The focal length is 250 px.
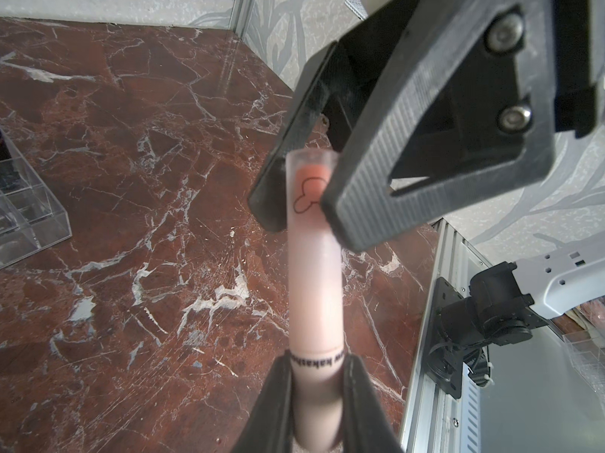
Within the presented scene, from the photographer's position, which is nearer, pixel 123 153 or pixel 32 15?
pixel 123 153

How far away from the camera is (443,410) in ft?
1.138

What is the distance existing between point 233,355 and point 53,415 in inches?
5.12

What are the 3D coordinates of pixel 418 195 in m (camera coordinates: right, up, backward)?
(0.030, 0.008, -0.064)

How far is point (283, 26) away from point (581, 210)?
796mm

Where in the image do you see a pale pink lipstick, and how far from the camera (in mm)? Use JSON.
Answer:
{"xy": [314, 275], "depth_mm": 77}

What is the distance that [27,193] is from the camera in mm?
250

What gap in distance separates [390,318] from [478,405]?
184mm

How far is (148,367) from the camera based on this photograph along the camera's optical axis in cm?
23.2

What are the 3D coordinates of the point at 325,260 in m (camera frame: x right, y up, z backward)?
(0.007, -0.010, -0.077)

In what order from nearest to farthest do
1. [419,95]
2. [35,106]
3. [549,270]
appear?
[419,95], [549,270], [35,106]

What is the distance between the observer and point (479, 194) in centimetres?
7.1

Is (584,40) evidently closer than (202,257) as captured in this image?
Yes

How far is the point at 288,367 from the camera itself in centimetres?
8.7

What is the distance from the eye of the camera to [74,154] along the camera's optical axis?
0.302m

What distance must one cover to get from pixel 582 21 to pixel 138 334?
0.319 metres

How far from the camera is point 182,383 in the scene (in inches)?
9.30

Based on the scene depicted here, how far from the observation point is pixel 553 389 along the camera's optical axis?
0.497m
